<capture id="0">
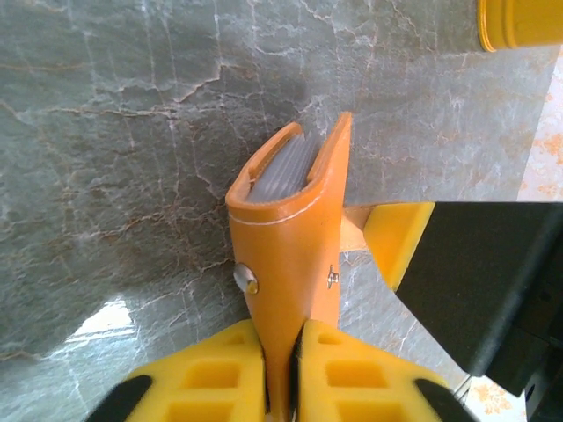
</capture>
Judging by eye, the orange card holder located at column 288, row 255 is 7 centimeters from the camera.
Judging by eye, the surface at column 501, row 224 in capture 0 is 11 centimeters from the camera.
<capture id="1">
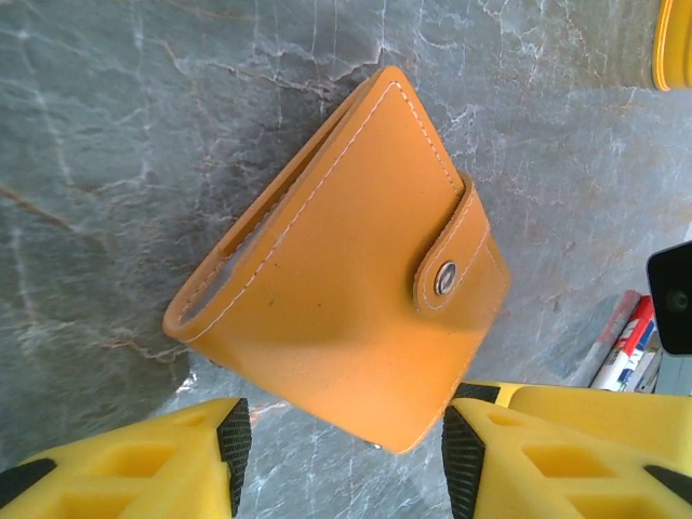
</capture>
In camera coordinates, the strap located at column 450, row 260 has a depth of 12 centimeters.
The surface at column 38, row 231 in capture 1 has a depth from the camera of 7 centimeters.
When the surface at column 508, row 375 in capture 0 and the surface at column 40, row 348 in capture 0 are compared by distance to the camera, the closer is the surface at column 40, row 348 in capture 0.
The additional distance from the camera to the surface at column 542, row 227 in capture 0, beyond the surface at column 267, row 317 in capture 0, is 3 centimeters.
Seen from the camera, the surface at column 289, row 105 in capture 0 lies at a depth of 13 centimeters.
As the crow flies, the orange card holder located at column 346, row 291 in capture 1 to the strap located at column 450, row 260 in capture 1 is 3 centimeters.
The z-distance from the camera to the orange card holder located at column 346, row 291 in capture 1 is 10 centimeters.
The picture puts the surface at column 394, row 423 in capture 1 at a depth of 14 centimeters.
